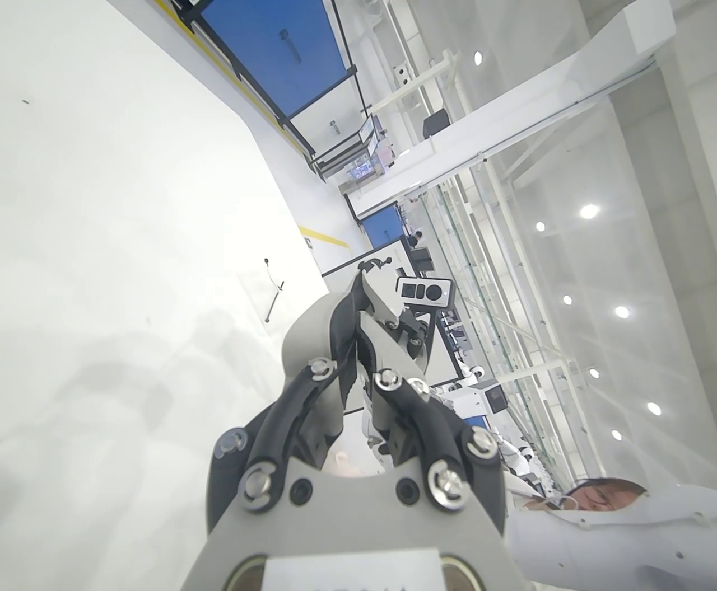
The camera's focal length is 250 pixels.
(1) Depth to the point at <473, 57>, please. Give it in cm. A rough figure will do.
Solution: approx. 346 cm
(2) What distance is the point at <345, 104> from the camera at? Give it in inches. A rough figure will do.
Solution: approx. 86 in
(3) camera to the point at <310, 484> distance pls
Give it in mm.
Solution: approx. 63 mm
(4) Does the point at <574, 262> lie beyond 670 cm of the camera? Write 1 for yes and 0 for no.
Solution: 0
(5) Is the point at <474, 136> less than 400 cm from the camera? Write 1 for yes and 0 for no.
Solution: 1
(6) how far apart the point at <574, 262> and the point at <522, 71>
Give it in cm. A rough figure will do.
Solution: approx. 249 cm
